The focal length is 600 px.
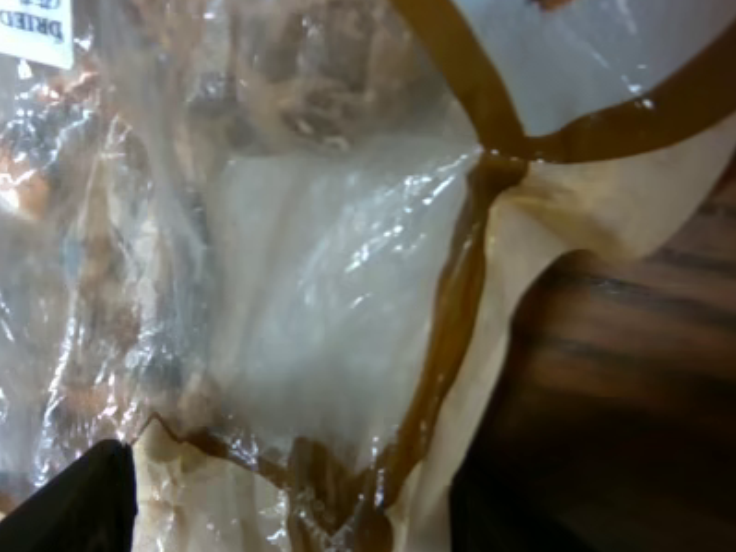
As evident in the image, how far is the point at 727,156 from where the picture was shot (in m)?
0.07

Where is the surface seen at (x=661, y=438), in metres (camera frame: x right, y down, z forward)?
(0.038, 0.021, 0.085)

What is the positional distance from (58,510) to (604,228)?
74mm

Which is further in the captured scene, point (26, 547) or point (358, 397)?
point (358, 397)

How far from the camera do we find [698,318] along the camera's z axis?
0.257ft

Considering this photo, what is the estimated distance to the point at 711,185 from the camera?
0.245ft

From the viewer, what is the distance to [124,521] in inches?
3.45

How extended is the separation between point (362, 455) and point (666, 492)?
0.04 meters

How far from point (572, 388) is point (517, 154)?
0.112 feet

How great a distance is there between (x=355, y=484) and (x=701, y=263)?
57 millimetres

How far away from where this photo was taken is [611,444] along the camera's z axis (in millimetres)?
88

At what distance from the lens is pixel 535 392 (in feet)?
0.30

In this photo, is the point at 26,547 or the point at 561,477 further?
the point at 561,477

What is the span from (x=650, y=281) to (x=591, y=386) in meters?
0.02

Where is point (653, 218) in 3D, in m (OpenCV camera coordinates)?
(0.034, -0.007, 0.077)

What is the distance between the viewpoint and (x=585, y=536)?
0.09m

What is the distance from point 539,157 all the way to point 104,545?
7.7 centimetres

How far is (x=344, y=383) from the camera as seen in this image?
94 millimetres

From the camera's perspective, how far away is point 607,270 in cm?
8.2

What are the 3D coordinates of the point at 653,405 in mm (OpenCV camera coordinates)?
(37, 17, 84)
